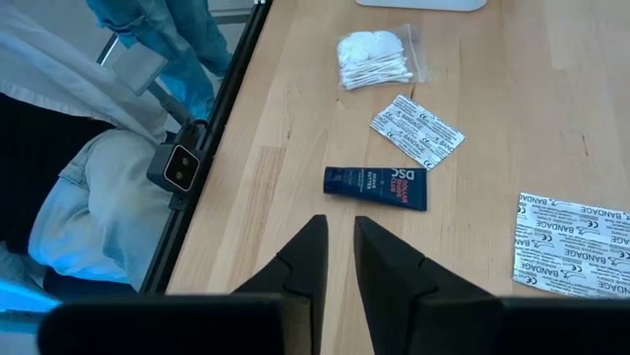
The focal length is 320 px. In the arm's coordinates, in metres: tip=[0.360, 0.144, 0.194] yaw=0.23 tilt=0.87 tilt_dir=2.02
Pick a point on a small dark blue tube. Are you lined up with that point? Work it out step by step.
Small dark blue tube: at (392, 186)
Going straight down, the gripper lands at: (383, 300)
Gap right in the image ≈ 0.020 m
Gap up in the image ≈ 0.104 m
Image right, in the arm's axes = (cos(yaw), sin(yaw)) = (cos(0.23), sin(0.23)) = (0.974, 0.228)
Image up, in the arm's axes = (-sin(yaw), cos(yaw)) = (-0.228, 0.974)
Move = gap right × image right + gap up × image up = 0.020 × (0.974, 0.228) + 0.104 × (-0.228, 0.974) = (-0.004, 0.106) m
Goal = tip + move = (0.360, 0.144) + (-0.004, 0.106) = (0.356, 0.250) m
Length of the move = √((-0.004)² + 0.106²) = 0.106 m
Lined up (within 0.02 m)? 0.106 ≥ 0.02, so no
